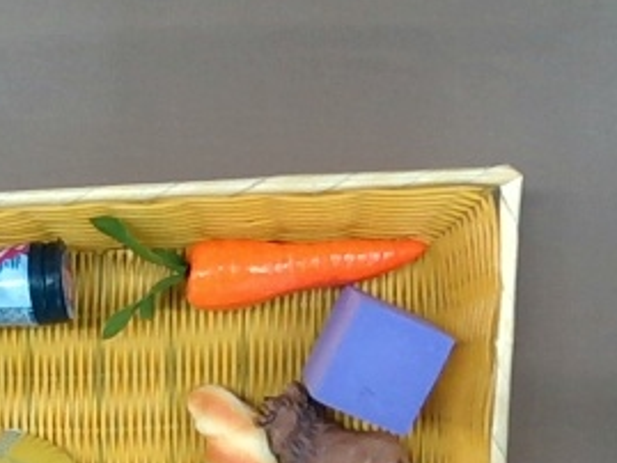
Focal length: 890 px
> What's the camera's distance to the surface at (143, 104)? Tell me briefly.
21.0 inches, roughly.
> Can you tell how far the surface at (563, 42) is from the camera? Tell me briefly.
The surface at (563, 42) sits about 21.5 inches away.
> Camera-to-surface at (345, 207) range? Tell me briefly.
Depth: 19.4 inches.
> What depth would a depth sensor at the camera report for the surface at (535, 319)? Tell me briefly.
It's roughly 21.7 inches from the lens.
